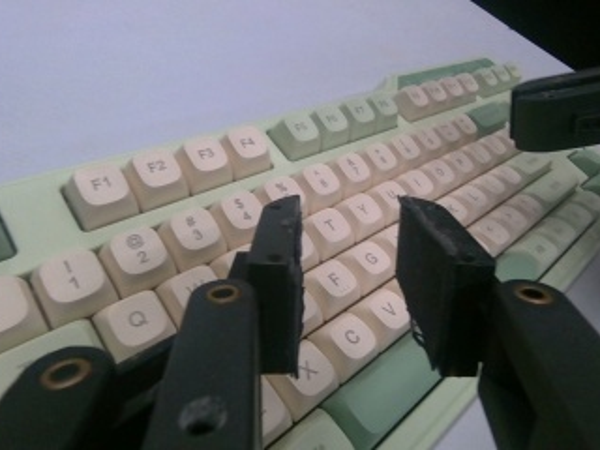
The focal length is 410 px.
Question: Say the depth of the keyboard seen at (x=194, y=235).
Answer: About 132 millimeters.

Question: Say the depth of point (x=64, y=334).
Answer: About 105 millimeters.

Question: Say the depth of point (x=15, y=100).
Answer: About 197 millimeters.

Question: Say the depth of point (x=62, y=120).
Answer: About 196 millimeters.

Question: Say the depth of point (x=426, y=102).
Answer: About 226 millimeters.

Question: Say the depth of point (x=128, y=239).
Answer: About 123 millimeters.

